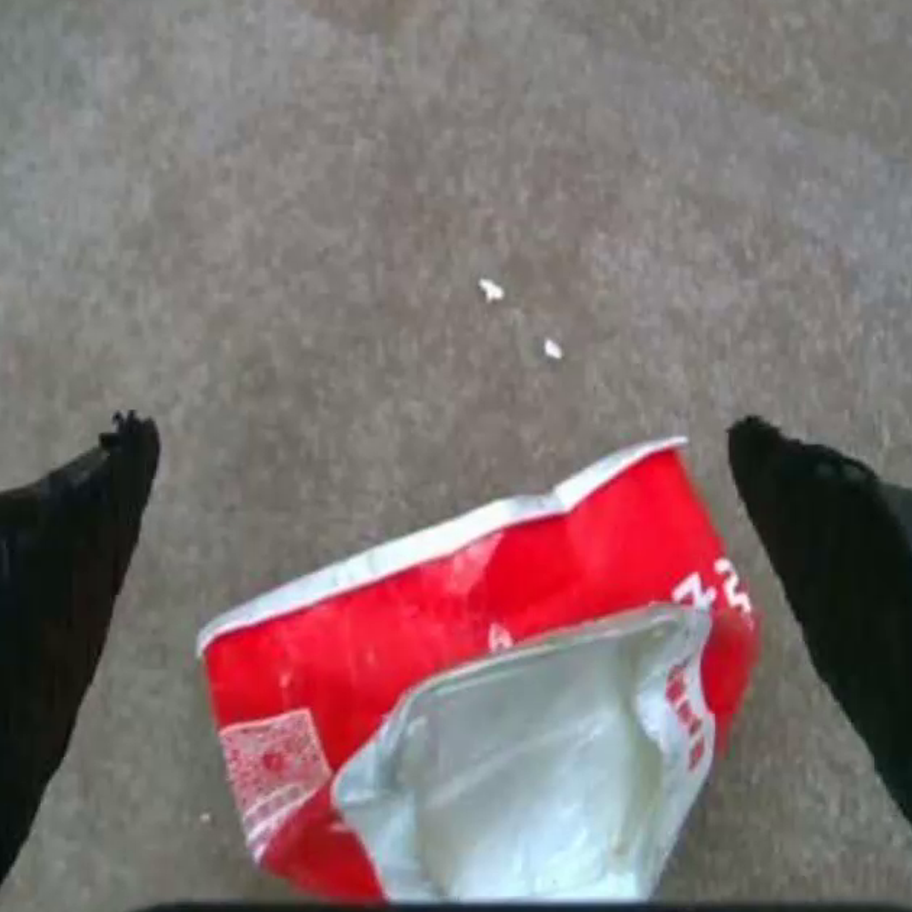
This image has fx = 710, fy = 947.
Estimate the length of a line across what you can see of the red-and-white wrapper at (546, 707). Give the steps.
Physical size: about 14.6 cm
Edge pixels: (243, 826), (756, 626)
Size in pixels = sqrt((756 - 243)^2 + (826 - 626)^2) = 551 px
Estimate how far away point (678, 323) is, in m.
0.273
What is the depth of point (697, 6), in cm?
34.7
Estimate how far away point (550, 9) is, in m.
0.349
